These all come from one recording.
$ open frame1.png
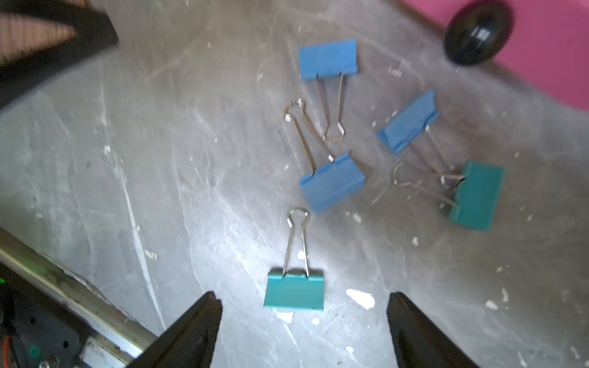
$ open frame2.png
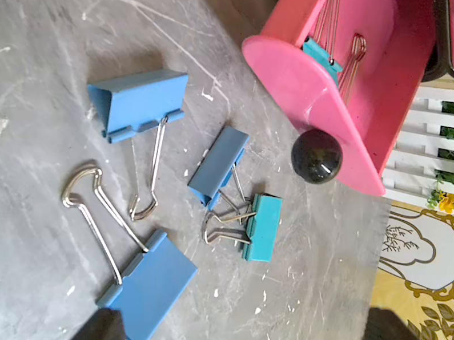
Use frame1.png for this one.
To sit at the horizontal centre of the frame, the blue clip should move left.
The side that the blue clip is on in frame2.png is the left.
